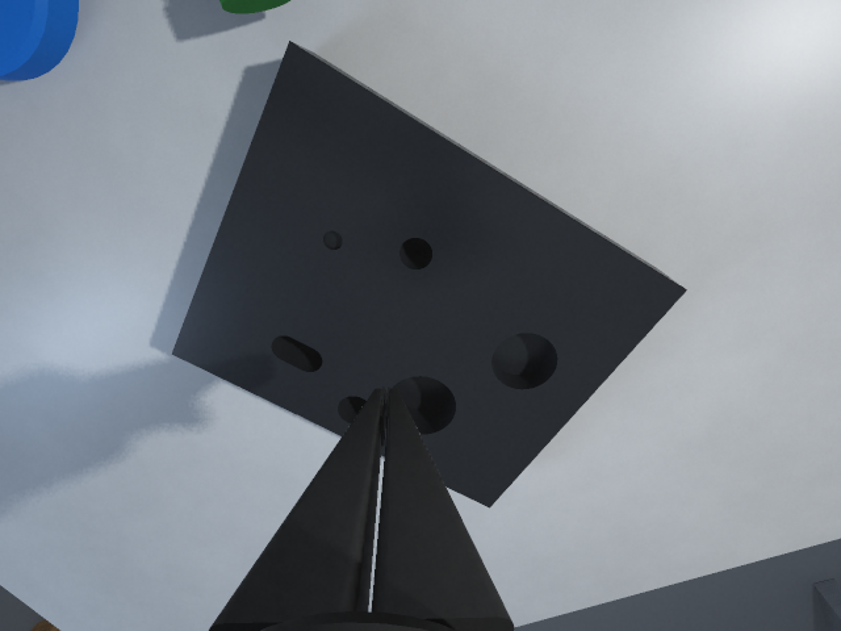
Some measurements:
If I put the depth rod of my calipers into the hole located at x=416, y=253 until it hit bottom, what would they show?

around 23 mm

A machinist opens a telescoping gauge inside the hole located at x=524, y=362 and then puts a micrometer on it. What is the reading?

around 34 mm

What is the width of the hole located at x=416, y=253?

around 16 mm

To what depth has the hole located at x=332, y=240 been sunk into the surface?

around 4 mm

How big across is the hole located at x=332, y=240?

around 9 mm

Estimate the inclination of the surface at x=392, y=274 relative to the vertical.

around 90 deg

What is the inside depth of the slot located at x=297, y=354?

around 18 mm

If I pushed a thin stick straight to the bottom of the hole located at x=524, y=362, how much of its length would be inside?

around 15 mm

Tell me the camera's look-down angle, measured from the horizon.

around 66 deg

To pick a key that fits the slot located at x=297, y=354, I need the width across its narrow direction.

around 15 mm

